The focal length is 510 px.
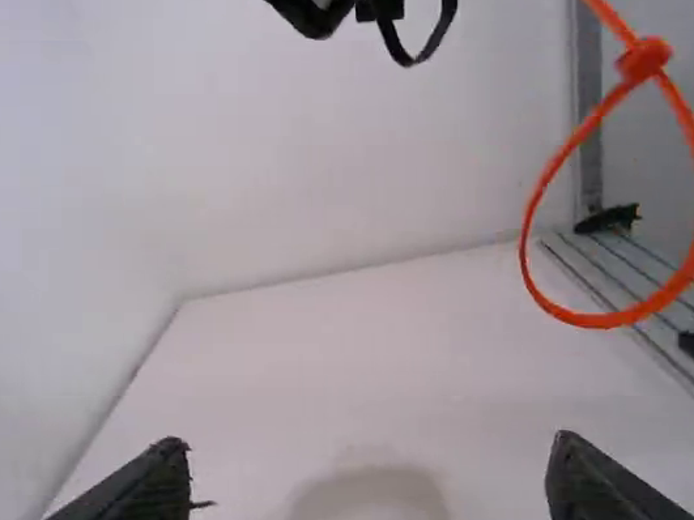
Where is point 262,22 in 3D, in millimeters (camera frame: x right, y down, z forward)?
(-135, -378, 827)

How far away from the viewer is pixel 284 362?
709 mm

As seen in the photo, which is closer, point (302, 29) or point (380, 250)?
point (302, 29)

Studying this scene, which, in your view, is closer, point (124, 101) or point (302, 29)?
point (302, 29)

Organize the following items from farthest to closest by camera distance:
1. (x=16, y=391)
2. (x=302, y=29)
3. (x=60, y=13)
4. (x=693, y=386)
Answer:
1. (x=60, y=13)
2. (x=16, y=391)
3. (x=693, y=386)
4. (x=302, y=29)

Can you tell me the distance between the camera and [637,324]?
58.6cm

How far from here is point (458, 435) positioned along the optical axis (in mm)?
507

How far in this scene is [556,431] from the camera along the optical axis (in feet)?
1.59

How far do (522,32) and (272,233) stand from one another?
21.65 inches

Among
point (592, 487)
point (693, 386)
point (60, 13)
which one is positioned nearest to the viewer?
point (592, 487)

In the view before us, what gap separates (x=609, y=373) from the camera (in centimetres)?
54.9

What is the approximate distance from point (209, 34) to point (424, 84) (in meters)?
0.36

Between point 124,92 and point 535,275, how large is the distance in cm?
73.8

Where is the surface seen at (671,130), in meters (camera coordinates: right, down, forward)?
(0.562, -0.226, 0.865)

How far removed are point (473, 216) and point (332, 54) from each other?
1.240ft

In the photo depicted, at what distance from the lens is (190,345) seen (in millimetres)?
815

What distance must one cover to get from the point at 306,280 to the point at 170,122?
1.198 ft

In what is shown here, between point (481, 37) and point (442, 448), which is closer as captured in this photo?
point (442, 448)

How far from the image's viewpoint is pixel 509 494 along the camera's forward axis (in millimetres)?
426

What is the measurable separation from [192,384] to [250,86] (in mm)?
490

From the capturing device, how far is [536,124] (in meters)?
0.89

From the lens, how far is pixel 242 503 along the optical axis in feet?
1.57

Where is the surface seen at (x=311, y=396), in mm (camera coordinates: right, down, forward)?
(-43, 167, 620)
